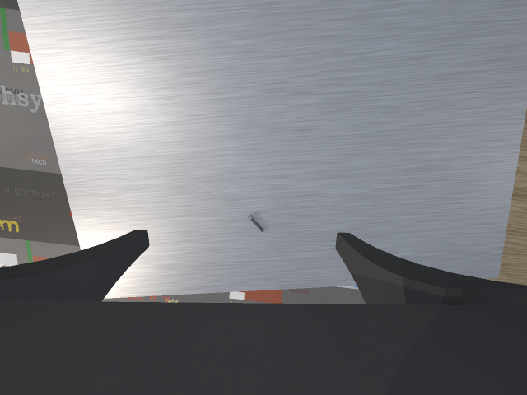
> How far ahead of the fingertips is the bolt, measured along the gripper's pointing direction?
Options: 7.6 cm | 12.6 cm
12.6 cm
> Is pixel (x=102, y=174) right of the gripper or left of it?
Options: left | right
left
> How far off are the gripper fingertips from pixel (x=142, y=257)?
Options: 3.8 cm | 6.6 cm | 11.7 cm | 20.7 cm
20.7 cm
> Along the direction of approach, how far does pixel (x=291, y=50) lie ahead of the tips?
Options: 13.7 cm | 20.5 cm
13.7 cm
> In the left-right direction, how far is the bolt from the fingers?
0.3 cm right
